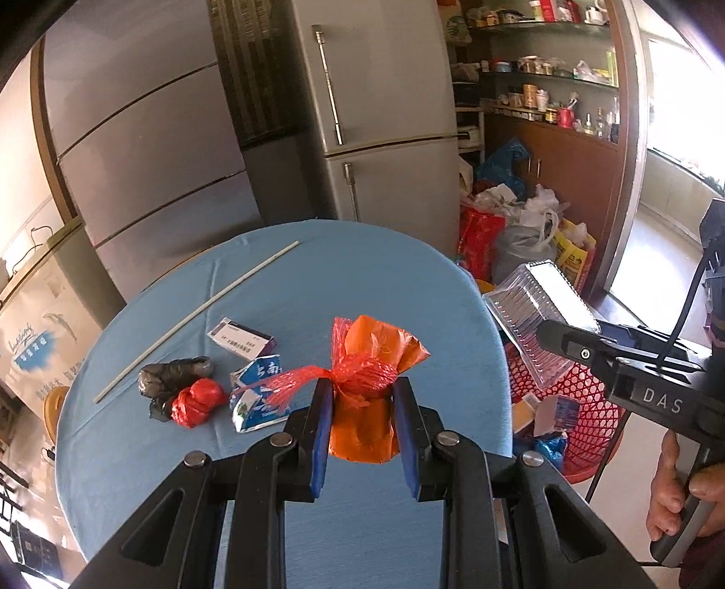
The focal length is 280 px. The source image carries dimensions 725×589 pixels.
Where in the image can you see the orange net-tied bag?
(367, 389)

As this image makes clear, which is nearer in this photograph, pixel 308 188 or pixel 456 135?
pixel 456 135

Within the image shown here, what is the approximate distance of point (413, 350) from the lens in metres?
0.12

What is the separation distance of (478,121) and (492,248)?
83.4 centimetres

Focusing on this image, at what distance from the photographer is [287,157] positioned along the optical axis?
4.384ft

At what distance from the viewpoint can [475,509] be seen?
45 mm

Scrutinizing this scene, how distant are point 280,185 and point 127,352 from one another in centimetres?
120.0

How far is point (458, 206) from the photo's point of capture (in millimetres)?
1075

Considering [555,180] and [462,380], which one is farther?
[555,180]

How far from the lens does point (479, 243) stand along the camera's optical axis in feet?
3.60

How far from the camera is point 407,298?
16.48 inches

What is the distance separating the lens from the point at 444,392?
289 mm

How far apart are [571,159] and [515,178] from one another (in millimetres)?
354

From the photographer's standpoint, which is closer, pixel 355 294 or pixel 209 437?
pixel 209 437

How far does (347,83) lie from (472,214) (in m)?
0.72

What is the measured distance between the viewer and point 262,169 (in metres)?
1.32

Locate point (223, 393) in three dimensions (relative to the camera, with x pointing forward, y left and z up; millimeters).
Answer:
(303, 171, -120)

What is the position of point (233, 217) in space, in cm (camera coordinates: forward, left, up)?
(77.6, 38.9, 24.0)
